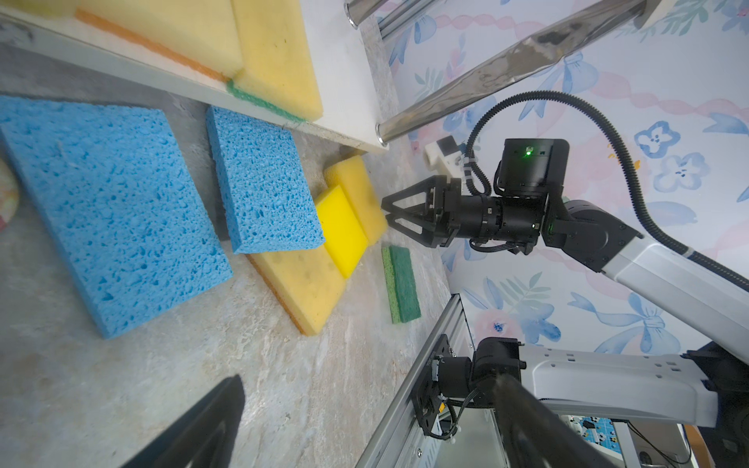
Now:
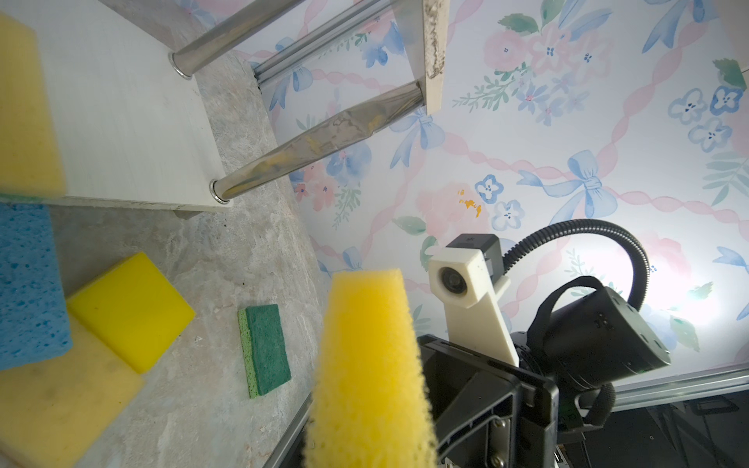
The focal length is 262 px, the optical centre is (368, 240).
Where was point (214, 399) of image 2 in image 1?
[372, 316]
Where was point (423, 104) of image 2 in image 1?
[640, 13]
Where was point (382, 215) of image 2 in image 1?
hidden
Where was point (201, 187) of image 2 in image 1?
[371, 128]
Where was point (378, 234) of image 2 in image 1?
hidden
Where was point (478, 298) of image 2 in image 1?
moved
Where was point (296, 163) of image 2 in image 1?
[460, 102]
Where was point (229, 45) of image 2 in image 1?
out of view
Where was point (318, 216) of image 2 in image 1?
[430, 174]
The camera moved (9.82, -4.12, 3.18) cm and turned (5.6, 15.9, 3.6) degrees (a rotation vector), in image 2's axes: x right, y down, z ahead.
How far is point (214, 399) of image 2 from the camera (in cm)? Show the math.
Match in image 1: (372, 316)
Lens distortion: small, but non-square pixels can throw off triangulation
Depth ≈ 31.4 cm
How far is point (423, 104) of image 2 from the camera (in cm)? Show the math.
Match in image 1: (640, 13)
Lens distortion: small, but non-square pixels can throw off triangulation
Depth ≈ 27.3 cm
